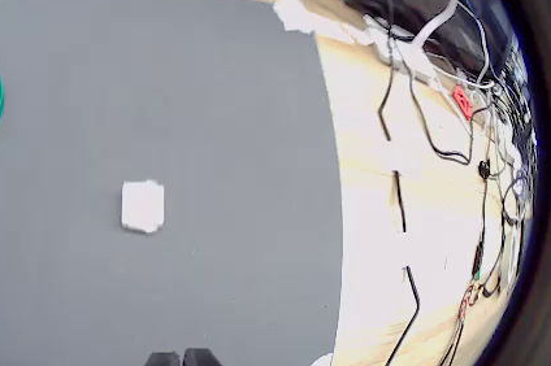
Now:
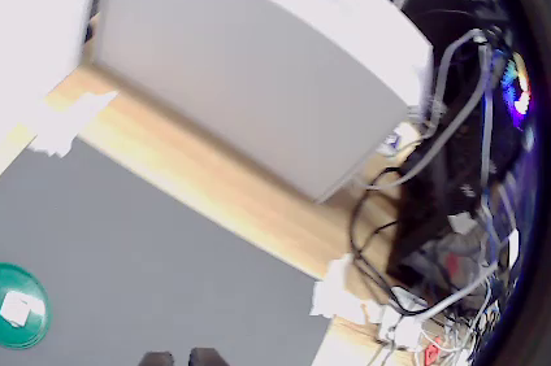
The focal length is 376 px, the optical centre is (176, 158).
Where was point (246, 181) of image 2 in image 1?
out of view
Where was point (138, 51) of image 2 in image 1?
out of view
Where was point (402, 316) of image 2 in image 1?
[392, 38]
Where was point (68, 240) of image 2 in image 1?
[12, 33]
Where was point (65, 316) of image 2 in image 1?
[19, 89]
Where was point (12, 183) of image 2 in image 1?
out of view
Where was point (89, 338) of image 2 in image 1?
[48, 99]
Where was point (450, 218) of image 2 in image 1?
out of view
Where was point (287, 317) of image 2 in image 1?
[260, 32]
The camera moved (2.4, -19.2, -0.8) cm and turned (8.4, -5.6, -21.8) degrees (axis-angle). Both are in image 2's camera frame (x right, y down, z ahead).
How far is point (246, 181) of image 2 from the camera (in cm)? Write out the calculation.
Same point in image 1: out of view, so can't triangulate
Depth: about 40.9 cm
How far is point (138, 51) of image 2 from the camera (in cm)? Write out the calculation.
Same point in image 1: out of view, so can't triangulate
Depth: about 40.1 cm
